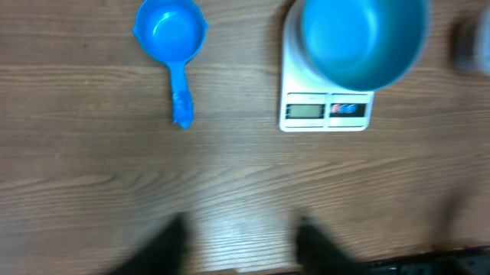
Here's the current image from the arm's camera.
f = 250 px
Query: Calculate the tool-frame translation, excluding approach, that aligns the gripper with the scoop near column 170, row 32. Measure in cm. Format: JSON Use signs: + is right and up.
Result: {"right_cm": -11, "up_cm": 5}
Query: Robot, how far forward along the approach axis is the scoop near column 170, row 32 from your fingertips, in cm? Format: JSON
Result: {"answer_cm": 32}
